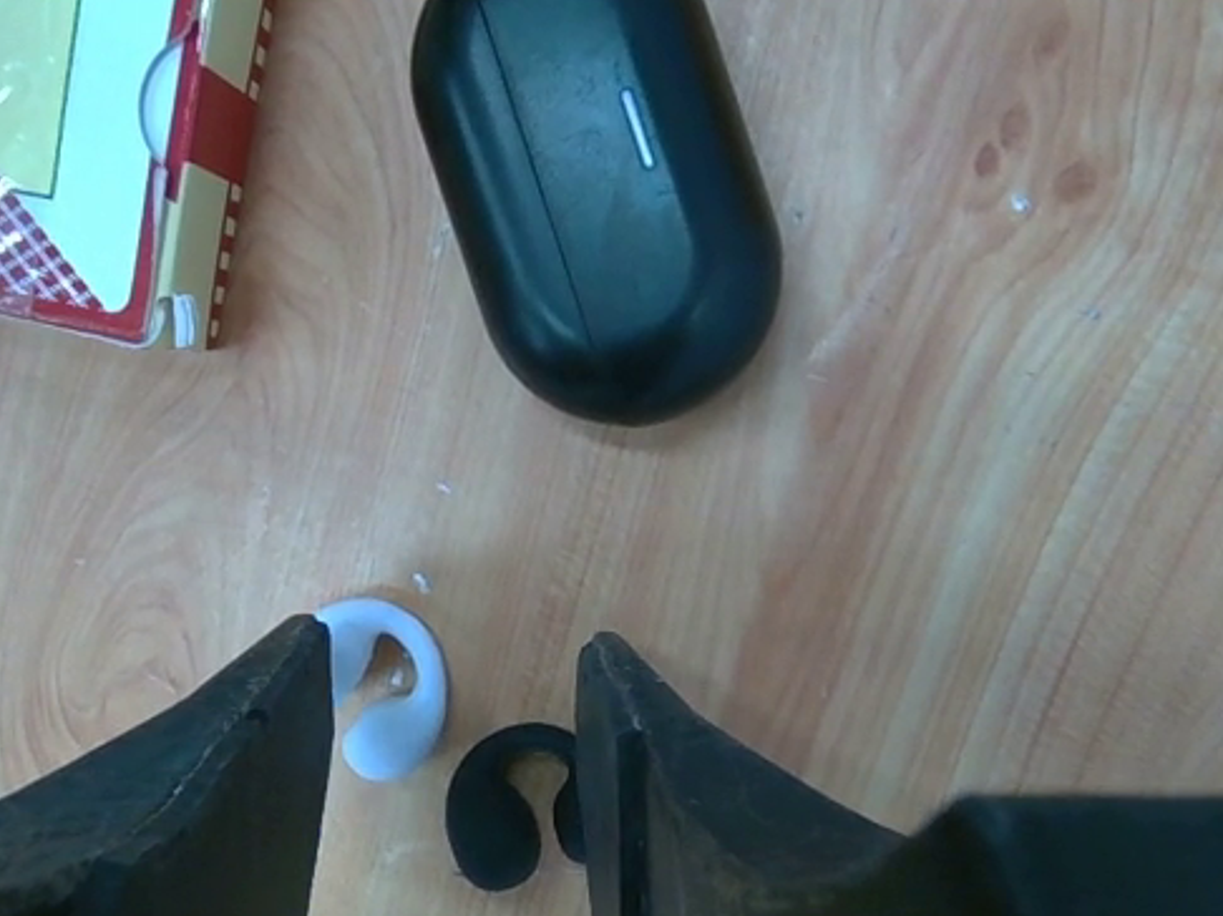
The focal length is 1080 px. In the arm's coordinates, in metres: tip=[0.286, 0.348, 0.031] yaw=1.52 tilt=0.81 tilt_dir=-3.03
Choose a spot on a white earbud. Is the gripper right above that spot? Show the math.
White earbud: at (396, 728)
Spot straight below the gripper: (472, 630)
Offset right in the picture ≈ -0.010 m
Offset up in the picture ≈ -0.014 m
Picture right, in the arm's axes = (cos(yaw), sin(yaw)) = (cos(1.52), sin(1.52)) = (0.051, 0.999)
Picture up, in the arm's axes = (-sin(yaw), cos(yaw)) = (-0.999, 0.051)
Move = offset right × picture right + offset up × picture up = -0.010 × (0.051, 0.999) + (-0.014) × (-0.999, 0.051) = (0.013, -0.011) m
Goal = tip + move = (0.286, 0.348) + (0.013, -0.011) = (0.299, 0.337) m
Distance to move = √(0.013² + (-0.011)²) = 0.017 m
Lined up (within 0.02 m)? 0.017 < 0.02, so yes
